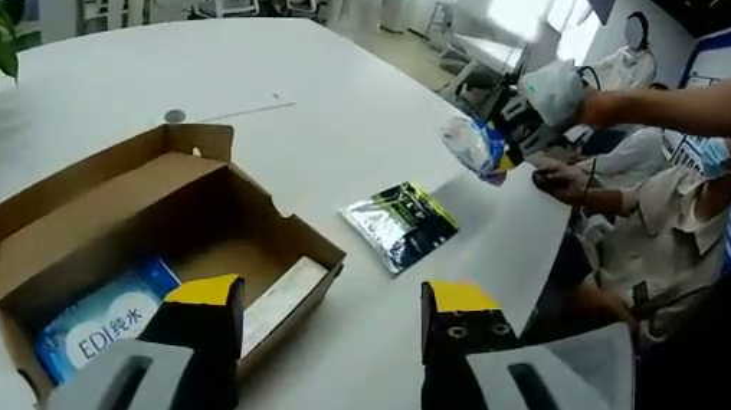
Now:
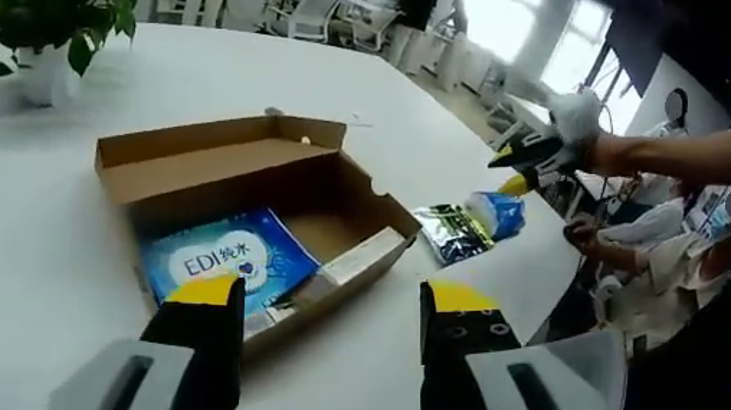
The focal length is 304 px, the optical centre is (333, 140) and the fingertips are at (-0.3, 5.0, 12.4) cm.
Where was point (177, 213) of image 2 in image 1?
[61, 289]
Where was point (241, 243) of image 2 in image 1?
[132, 309]
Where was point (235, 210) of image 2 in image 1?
[123, 267]
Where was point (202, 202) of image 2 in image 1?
[85, 267]
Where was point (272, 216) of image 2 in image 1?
[163, 266]
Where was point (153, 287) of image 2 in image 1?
[52, 375]
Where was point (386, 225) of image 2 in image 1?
[301, 255]
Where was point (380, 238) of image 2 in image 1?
[295, 274]
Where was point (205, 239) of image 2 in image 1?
[95, 312]
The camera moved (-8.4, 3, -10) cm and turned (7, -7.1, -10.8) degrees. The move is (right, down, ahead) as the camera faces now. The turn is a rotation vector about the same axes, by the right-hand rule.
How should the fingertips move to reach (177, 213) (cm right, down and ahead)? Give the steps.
In image 1: (61, 289)
Lens distortion: too large to triangulate
Estimated depth ≈ 27.0 cm
Right of the camera ≈ -15.6 cm
Down from the camera ≈ 7.4 cm
Offset = (right, down, depth) - fingertips = (-15.6, 7.4, 27.0) - (-0.3, 5.0, 12.4) = (-15.3, 2.4, 14.6) cm
If I closed now, would that point be between the fingertips? no
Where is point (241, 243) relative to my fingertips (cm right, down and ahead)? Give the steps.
In image 1: (132, 309)
Lens distortion: too large to triangulate
Estimated depth ≈ 30.4 cm
Right of the camera ≈ -10.0 cm
Down from the camera ≈ 11.2 cm
Offset = (right, down, depth) - fingertips = (-10.0, 11.2, 30.4) - (-0.3, 5.0, 12.4) = (-9.7, 6.2, 18.0) cm
If I closed now, would that point be between the fingertips? no
